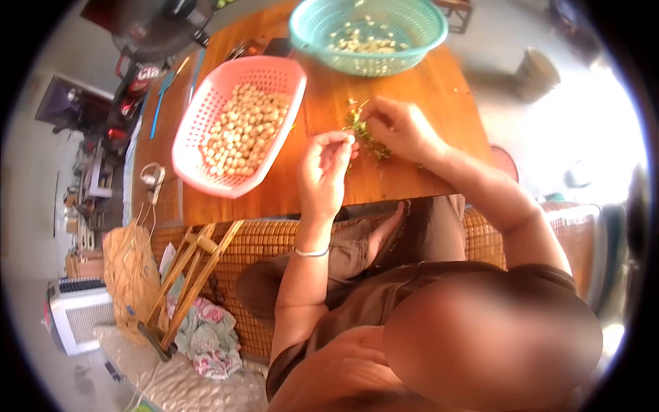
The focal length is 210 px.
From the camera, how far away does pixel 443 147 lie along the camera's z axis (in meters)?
0.251

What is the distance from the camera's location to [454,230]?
44.9 centimetres

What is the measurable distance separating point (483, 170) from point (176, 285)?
1092 mm

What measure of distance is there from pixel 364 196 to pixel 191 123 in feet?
1.295

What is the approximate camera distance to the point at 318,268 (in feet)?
1.212

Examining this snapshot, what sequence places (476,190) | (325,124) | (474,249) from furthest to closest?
(474,249) > (325,124) > (476,190)

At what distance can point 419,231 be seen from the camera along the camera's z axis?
488 mm

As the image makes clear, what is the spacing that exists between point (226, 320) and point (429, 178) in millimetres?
790

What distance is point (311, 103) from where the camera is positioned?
1.192ft

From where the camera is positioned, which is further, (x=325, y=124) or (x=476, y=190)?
(x=325, y=124)

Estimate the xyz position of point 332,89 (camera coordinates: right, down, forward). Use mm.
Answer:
(20, -236, 352)

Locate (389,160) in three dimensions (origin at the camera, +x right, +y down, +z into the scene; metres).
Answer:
(0.113, -0.087, 0.329)

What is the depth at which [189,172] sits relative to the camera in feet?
1.159

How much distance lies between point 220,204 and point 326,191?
25.2cm

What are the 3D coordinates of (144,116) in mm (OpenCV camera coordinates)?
(-1235, -674, 960)

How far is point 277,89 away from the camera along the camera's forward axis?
36.1cm

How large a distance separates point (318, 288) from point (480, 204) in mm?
323

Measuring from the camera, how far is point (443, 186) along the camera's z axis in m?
0.306

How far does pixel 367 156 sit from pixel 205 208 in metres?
0.354

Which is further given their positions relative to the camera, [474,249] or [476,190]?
[474,249]

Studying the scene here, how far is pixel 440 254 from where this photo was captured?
0.441m

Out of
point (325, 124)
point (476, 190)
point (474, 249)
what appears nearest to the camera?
point (476, 190)
